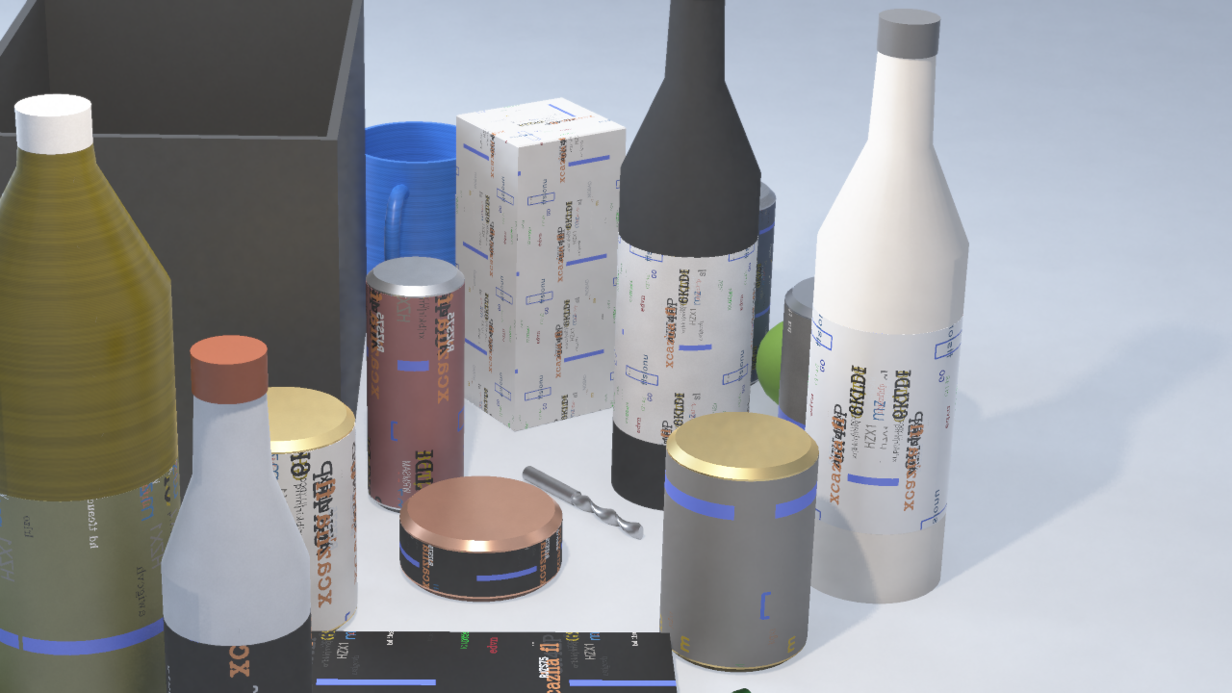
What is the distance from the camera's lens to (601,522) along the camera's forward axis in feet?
4.535

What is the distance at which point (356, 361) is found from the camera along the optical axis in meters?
1.505

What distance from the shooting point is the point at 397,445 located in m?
1.366

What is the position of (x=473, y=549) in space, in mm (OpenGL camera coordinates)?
(-72, -103, -1278)

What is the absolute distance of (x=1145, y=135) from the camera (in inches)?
81.45

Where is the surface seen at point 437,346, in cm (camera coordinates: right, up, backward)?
(-9.5, 0.0, -134.6)

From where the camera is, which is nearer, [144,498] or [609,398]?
[144,498]

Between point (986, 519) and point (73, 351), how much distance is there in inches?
22.81

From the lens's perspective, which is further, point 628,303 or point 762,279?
point 762,279

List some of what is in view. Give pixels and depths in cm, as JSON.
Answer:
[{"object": "bottle", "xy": [887, 340], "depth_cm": 124.8}]

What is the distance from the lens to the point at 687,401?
4.499ft

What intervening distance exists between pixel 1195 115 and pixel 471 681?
114.3cm

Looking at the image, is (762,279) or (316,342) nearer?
(316,342)

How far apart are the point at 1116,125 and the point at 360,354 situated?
80.7cm

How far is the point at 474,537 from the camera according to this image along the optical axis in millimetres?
1283

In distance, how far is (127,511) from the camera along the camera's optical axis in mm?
1051

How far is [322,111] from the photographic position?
1582 mm

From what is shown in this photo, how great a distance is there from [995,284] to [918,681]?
0.561 m
